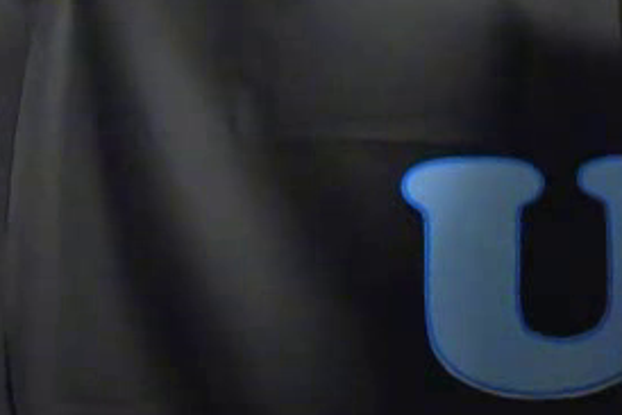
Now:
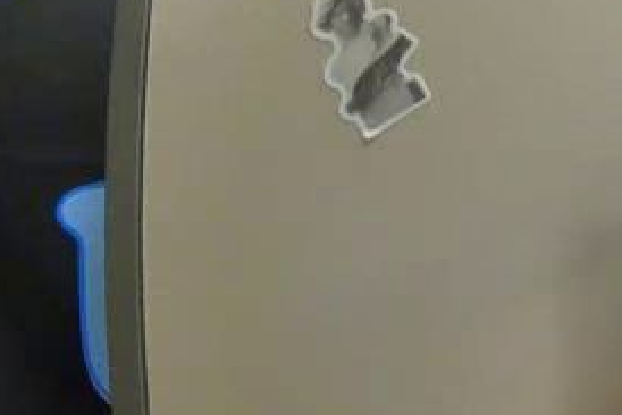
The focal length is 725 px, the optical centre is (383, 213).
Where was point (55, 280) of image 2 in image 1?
[404, 258]
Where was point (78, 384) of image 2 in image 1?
[427, 363]
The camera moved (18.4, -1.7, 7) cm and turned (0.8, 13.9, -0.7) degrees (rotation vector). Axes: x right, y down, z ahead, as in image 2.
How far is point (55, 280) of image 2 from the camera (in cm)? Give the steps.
Same point in image 1: (404, 258)
Lens distortion: too large to triangulate
Depth by eye ≈ 75.1 cm
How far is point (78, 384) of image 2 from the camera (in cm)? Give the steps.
Same point in image 1: (427, 363)
Lens distortion: too large to triangulate
Depth by eye ≈ 75.0 cm
